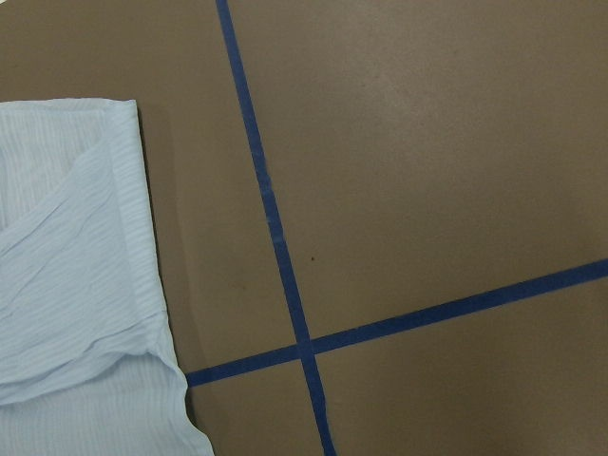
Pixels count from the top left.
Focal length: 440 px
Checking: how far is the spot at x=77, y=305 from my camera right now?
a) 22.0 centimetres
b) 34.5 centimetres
b
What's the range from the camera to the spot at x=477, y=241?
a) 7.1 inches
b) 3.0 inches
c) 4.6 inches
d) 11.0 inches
d
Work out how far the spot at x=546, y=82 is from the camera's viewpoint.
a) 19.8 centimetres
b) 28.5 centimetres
b
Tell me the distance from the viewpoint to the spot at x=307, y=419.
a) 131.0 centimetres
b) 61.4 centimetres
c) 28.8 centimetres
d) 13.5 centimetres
c
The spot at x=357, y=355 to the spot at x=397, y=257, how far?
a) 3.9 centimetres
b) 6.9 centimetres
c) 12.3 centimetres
b
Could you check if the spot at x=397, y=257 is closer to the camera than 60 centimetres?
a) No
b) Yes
b
